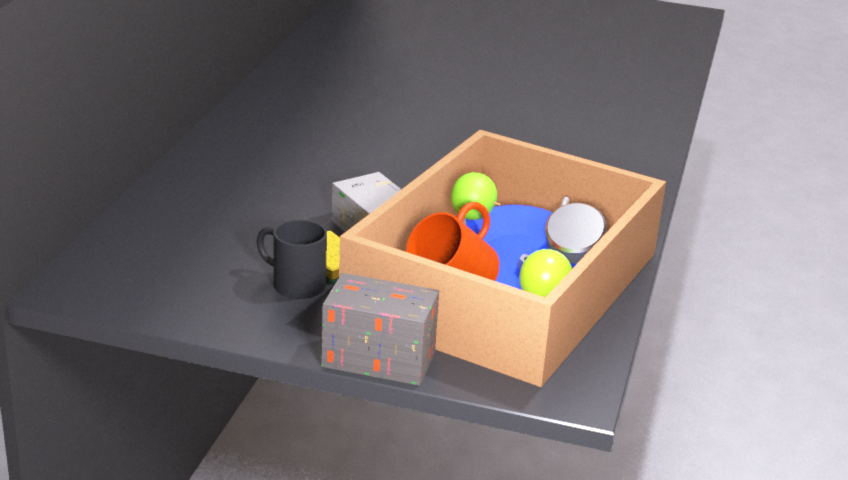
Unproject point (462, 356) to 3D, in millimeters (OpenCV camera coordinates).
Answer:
(49, 149, 1743)

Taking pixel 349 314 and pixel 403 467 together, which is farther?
pixel 403 467

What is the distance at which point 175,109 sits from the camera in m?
2.217

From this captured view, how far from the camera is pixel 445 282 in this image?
170.7cm

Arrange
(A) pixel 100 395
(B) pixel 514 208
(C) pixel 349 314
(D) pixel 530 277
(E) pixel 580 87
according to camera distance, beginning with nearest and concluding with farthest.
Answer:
(C) pixel 349 314
(D) pixel 530 277
(B) pixel 514 208
(A) pixel 100 395
(E) pixel 580 87

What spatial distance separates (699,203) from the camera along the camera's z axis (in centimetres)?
370.3

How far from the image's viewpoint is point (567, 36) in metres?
2.771

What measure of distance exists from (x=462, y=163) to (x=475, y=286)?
36.9 cm

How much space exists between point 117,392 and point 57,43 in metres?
0.640

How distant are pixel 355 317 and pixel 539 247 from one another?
0.370 m

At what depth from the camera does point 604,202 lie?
6.560 feet

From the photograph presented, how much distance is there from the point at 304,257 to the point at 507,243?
301 mm

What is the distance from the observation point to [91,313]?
5.876 ft

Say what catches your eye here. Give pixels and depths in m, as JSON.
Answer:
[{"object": "mug", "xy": [297, 257], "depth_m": 1.817}, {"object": "box", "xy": [379, 328], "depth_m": 1.662}]

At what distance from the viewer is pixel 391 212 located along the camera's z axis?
1845mm

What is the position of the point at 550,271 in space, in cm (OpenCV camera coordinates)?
(16.6, 4.1, 178.3)

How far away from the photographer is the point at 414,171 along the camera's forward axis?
7.227 feet

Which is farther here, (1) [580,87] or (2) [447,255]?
(1) [580,87]
